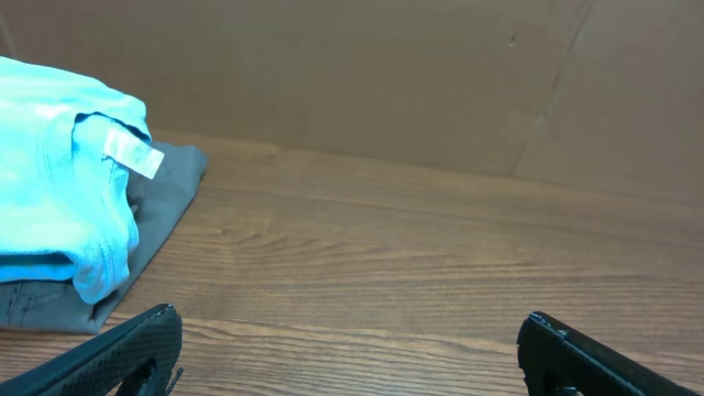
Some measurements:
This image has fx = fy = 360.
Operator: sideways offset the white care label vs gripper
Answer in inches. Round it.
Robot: 8 inches left
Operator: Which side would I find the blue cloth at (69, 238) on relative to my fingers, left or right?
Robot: left
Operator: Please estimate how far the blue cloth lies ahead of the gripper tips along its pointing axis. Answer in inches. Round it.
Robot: approx. 5 inches
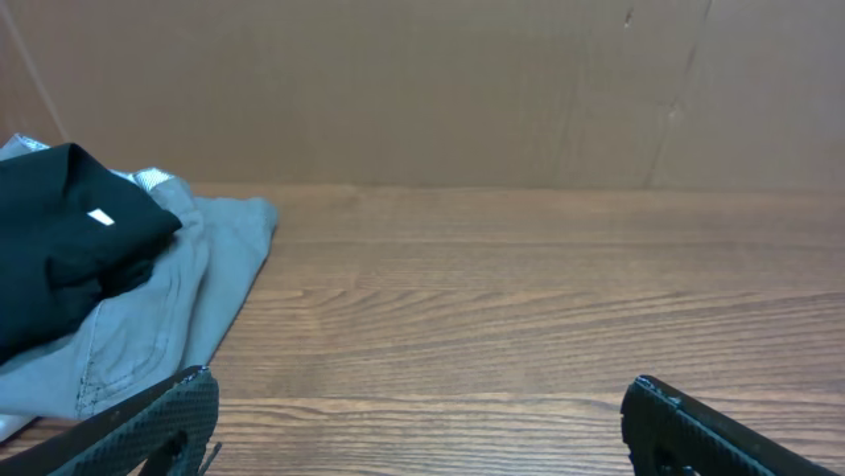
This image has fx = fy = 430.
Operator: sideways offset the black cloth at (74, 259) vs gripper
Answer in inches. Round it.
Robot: 9 inches left
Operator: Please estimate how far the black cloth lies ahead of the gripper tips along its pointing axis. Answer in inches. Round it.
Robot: approx. 7 inches
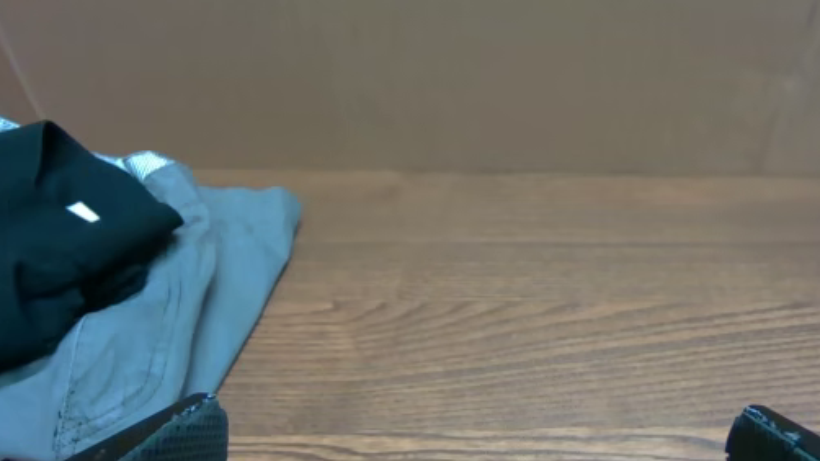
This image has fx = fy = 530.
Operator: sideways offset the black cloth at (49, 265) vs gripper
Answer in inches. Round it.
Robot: 9 inches left
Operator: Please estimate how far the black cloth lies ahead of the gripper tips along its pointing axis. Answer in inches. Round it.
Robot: approx. 7 inches
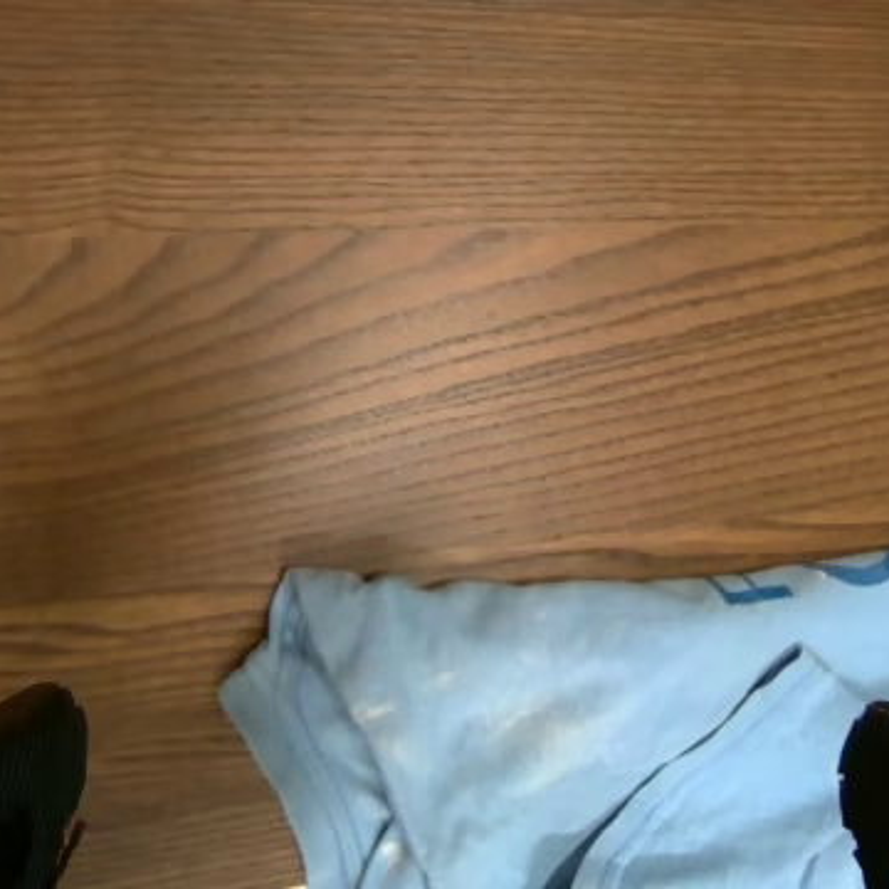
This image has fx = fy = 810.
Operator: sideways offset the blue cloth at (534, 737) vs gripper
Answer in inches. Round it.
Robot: 1 inch right
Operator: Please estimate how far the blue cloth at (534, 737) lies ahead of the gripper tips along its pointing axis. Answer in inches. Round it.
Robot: approx. 5 inches
